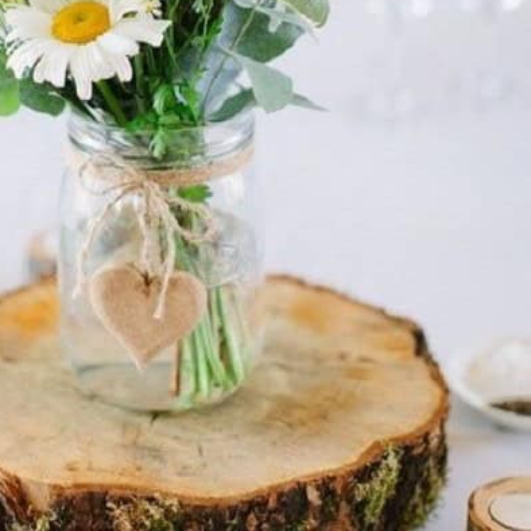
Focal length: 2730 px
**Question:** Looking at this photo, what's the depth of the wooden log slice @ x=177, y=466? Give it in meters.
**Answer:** 1.2 metres

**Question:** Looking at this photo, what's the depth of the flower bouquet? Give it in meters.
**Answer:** 1.1 metres

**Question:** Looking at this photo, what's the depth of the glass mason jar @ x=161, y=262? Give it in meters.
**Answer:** 1.2 metres

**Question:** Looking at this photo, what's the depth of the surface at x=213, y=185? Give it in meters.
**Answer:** 1.2 metres

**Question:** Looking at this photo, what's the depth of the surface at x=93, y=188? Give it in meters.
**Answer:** 1.2 metres

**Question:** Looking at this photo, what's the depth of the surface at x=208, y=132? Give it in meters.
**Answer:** 1.2 metres

